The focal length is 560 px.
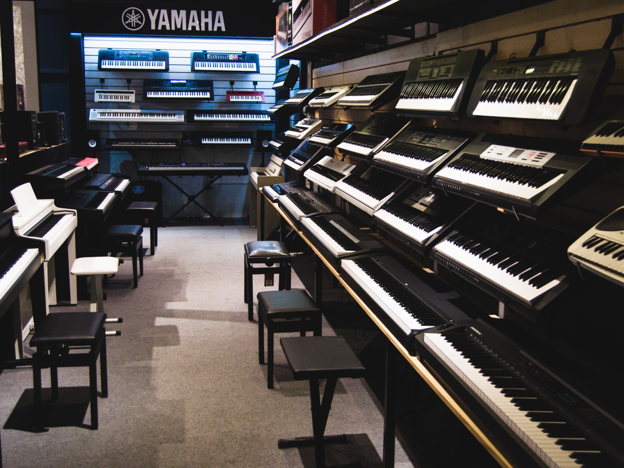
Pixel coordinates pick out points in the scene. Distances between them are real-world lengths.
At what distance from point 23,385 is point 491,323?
106 inches

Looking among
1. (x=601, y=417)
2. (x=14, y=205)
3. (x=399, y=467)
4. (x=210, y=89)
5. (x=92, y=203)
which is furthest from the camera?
(x=210, y=89)

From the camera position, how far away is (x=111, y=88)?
25.8ft

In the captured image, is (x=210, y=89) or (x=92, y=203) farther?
(x=210, y=89)

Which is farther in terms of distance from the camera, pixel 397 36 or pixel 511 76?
pixel 397 36

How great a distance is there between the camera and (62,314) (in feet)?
9.88

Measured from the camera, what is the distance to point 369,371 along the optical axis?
354cm

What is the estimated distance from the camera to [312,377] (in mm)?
2352

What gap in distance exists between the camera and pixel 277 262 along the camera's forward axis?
431 cm

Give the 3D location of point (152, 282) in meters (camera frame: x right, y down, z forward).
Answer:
(-1.54, 0.46, 5.34)

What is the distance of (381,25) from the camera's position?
145 inches

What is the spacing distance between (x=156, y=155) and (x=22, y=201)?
4.63 m

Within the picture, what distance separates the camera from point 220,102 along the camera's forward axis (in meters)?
8.18

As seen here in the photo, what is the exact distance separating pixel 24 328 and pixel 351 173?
8.41 ft

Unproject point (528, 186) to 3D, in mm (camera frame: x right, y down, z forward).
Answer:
(702, -155, 1817)

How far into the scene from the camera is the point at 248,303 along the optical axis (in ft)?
15.0

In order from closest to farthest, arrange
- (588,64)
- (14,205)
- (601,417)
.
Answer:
(601,417), (588,64), (14,205)

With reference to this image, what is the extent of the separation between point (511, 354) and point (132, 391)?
227cm

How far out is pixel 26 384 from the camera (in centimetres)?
328

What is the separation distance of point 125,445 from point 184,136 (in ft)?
19.5

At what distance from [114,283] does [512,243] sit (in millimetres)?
4175

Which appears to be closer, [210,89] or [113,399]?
[113,399]

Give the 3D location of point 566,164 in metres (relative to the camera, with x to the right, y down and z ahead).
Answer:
(0.81, -0.22, 1.78)
